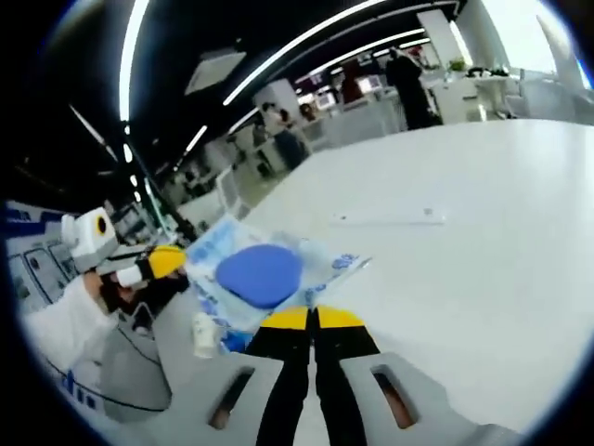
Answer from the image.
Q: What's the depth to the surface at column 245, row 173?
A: roughly 15.7 ft
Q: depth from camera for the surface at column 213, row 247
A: roughly 0.7 ft
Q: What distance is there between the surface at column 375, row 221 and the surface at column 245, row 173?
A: roughly 15.9 ft
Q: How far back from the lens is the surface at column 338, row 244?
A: roughly 1.3 ft
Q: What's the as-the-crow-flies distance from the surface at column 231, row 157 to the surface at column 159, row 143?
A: roughly 6.8 ft
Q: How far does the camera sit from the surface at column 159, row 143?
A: roughly 11.8 ft
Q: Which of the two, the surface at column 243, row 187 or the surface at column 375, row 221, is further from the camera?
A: the surface at column 243, row 187
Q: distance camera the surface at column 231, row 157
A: roughly 15.7 ft
